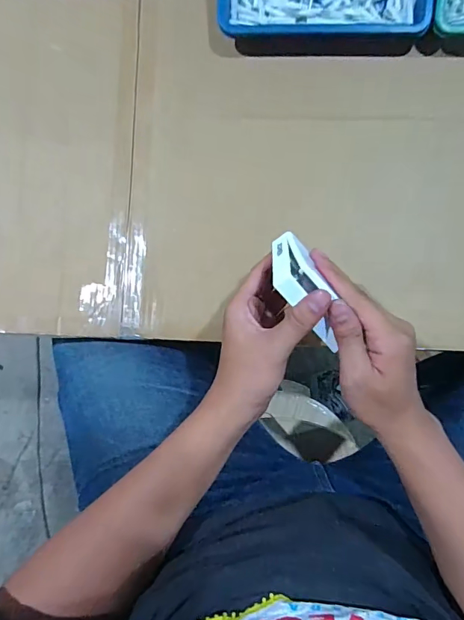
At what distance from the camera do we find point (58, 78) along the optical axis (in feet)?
1.792

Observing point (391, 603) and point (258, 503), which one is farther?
point (258, 503)

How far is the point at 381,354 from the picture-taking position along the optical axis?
0.326 metres

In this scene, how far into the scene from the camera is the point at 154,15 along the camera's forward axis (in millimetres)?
536

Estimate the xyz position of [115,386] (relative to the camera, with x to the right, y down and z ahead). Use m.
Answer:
(-0.132, 0.088, 0.492)

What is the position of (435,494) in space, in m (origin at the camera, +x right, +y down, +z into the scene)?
(0.170, 0.154, 0.339)

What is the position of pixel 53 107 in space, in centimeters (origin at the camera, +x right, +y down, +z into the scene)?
(-21.7, -24.6, 54.3)

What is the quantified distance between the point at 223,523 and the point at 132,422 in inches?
5.78

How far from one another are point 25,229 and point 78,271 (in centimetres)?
8.6

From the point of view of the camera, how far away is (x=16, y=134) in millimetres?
548

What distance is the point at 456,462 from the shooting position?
0.351 metres

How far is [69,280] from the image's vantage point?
527mm

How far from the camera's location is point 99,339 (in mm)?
515

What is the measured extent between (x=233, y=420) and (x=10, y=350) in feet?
3.646

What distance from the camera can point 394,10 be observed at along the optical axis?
48.0 cm

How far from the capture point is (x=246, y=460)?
1.509ft

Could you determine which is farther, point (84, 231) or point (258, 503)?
point (84, 231)

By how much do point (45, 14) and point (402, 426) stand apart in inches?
24.74

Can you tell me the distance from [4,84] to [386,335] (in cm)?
54.7

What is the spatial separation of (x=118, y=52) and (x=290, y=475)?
1.744 ft

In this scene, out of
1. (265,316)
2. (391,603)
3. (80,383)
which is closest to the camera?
(391,603)

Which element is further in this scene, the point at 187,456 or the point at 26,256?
the point at 26,256

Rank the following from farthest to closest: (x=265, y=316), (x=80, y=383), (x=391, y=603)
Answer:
1. (x=80, y=383)
2. (x=265, y=316)
3. (x=391, y=603)
